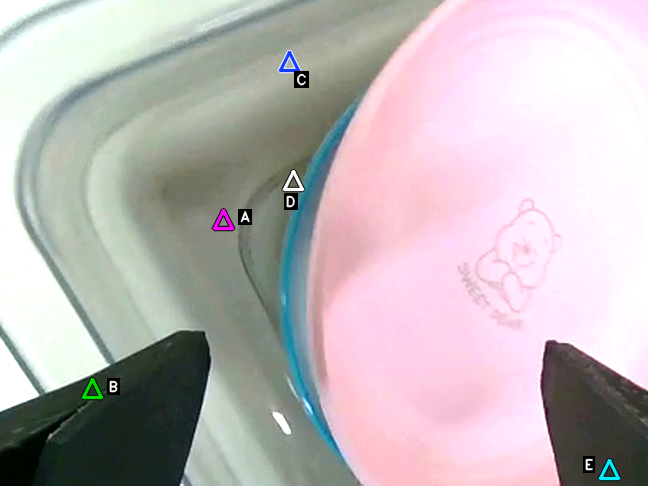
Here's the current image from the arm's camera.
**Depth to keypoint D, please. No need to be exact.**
The camera is 10 inches from keypoint D.

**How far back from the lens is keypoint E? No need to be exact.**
The camera is 4 inches from keypoint E.

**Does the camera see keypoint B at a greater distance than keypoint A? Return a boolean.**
false

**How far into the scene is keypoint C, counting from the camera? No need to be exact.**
Keypoint C sits about 9 inches away.

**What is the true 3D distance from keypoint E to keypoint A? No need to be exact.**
It comes to 7 inches.

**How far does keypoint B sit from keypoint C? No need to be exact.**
Around 6 inches, point to point.

